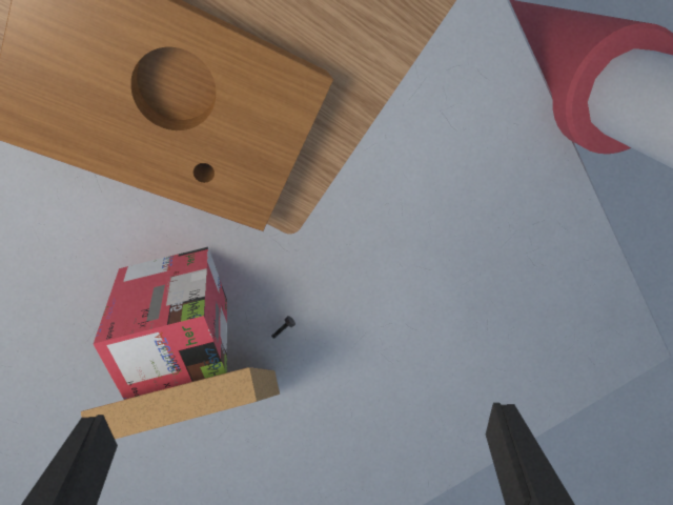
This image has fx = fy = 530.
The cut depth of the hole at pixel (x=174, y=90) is 2.4 cm.
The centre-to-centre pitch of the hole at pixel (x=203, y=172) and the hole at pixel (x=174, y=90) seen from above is 5.3 cm.
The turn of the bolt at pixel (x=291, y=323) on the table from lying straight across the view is 43 degrees.
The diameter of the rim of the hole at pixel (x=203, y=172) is 1.3 cm.
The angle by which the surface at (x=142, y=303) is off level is 90 degrees.
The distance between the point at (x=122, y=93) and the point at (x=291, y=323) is 21.3 cm.
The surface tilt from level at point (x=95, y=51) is 0 degrees.
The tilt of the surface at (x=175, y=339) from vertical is 90 degrees.
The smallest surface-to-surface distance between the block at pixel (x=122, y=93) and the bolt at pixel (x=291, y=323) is 9.3 cm.
